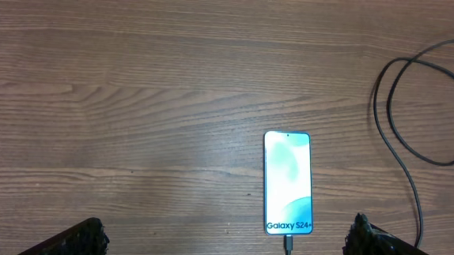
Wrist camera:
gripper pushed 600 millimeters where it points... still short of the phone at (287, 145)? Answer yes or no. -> No.
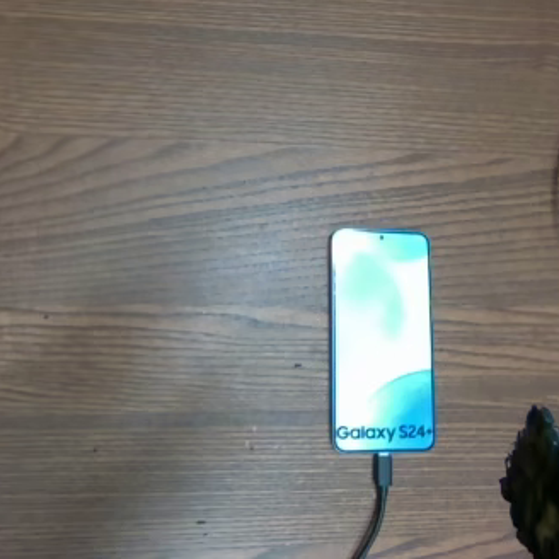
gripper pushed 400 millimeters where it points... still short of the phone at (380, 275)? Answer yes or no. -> No.
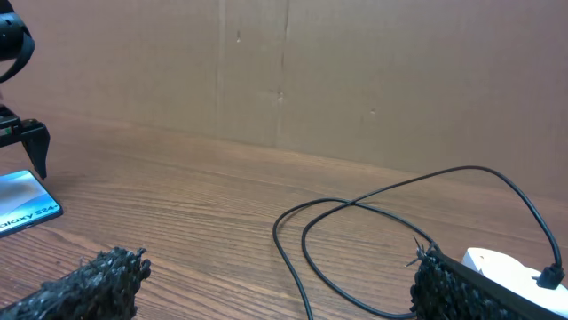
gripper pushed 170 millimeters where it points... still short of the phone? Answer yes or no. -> Yes.
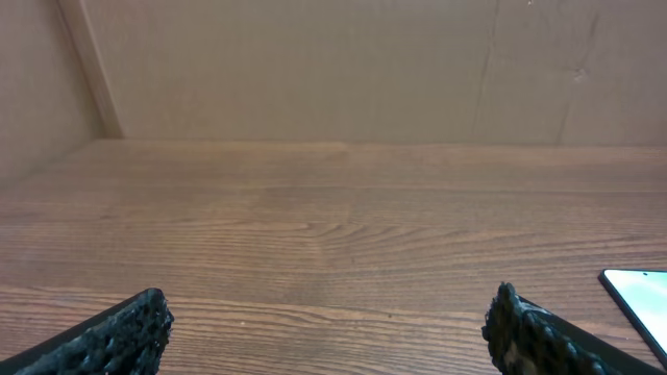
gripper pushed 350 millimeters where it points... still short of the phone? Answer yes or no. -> No.
